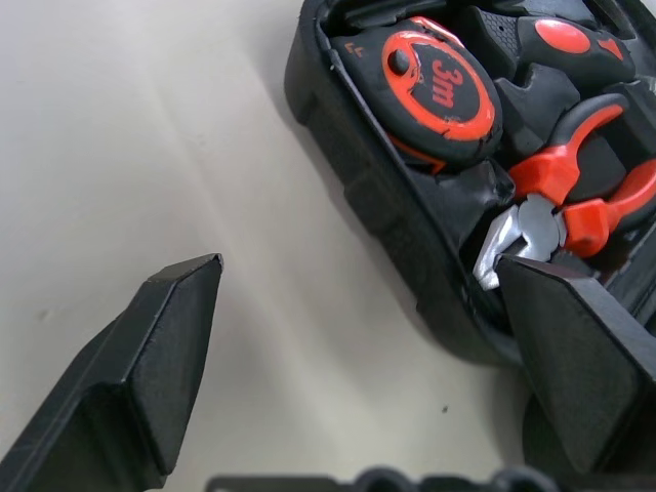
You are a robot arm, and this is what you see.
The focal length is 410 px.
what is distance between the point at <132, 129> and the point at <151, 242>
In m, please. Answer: My estimate is 0.038 metres.
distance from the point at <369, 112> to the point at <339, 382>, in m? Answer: The distance is about 0.083 metres.
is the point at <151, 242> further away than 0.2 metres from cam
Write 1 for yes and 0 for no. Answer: 0
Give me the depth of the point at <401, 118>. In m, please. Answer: About 0.126 metres.
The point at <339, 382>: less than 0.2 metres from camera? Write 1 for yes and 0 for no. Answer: 1
